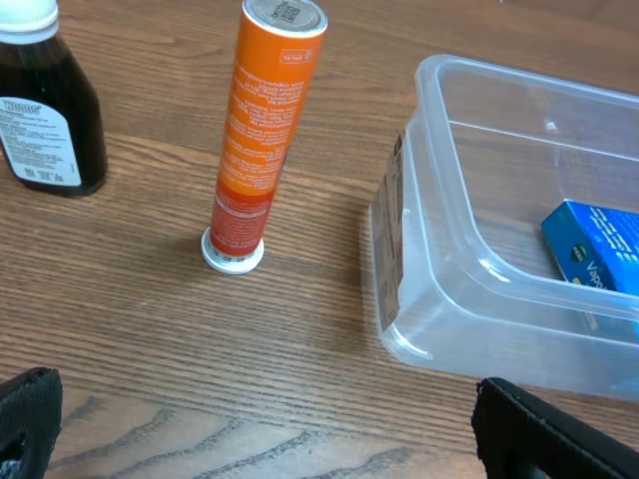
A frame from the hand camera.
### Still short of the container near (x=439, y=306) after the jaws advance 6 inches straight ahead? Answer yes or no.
No.

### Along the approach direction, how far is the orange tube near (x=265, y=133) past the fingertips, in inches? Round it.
3 inches.

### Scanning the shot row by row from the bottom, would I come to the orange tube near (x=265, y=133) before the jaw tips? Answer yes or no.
No.

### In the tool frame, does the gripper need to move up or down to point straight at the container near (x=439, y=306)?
Down.

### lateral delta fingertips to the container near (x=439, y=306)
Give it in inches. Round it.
Right 3 inches.

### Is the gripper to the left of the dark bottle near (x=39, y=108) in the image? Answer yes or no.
No.

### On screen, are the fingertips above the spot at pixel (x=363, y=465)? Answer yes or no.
Yes.

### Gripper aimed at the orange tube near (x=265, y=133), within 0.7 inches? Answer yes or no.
No.

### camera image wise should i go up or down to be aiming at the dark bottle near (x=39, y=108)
Up.

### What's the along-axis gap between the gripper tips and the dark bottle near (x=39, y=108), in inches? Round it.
5 inches.

